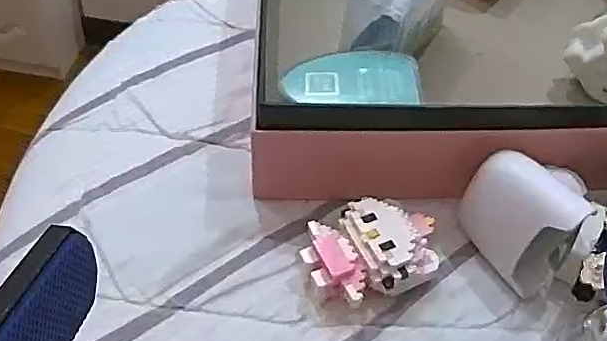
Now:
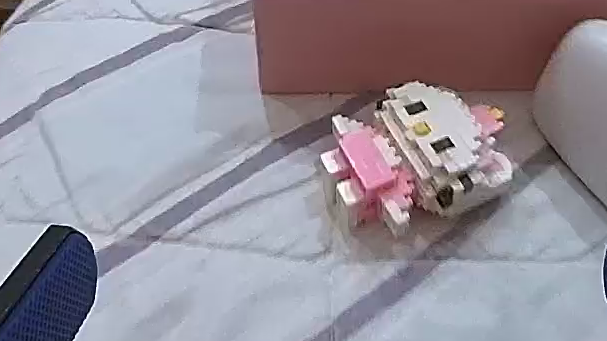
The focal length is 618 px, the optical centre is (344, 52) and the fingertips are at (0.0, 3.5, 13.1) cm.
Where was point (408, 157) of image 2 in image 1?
[362, 253]
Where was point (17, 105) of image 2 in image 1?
[62, 203]
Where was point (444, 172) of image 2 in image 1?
[387, 265]
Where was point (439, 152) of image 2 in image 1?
[384, 251]
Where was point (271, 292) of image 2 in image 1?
out of view
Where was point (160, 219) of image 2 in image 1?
[181, 294]
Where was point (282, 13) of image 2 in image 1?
[272, 145]
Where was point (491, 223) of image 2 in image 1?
[423, 300]
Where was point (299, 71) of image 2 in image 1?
[283, 185]
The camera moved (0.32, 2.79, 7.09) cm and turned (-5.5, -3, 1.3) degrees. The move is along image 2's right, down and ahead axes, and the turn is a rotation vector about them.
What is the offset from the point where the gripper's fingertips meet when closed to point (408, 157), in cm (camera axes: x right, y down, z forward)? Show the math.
Match in image 1: (362, 253)
Lens distortion: too large to triangulate
Estimated depth ≈ 17.8 cm
Right of the camera = (x - centre x) * depth / focal length = (408 - 344) * 17.8 / 618 = 1.8 cm
Down from the camera = (y - centre y) * depth / focal length = (157 - 52) * 17.8 / 618 = 3.0 cm
From the fingertips = (right, down, depth) - fingertips = (1.8, 3.0, 17.8) - (0.0, 3.5, 13.1) = (1.8, -0.5, 4.7) cm
Would the fingertips close on that exact spot? no
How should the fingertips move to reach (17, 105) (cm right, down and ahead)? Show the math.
Match in image 1: (62, 203)
Lens distortion: noticeable, but triangulation still works here
With the camera's turn undone = (62, 203) rotated by (5.5, 3, -1.3) degrees = (108, 145)
Shift in x = 108 - 17 = 91 px
Pixels from centre = 108 - 344 = -236 px
Depth = (focal length * move right - pixels from centre * move ahead) / shift = (618 * 0.32 - (-236) * 7.09) / 91 = (197.76 - (-1673.24)) / 91 = 1871 / 91 = 20.6 cm
Right of the camera ≈ -12.2 cm
Down from the camera ≈ 2.0 cm
From the fingertips = (right, down, depth) - fingertips = (-12.2, 2.0, 20.6) - (0.0, 3.5, 13.1) = (-12.2, -1.5, 7.5) cm
Would the fingertips close on that exact spot? no
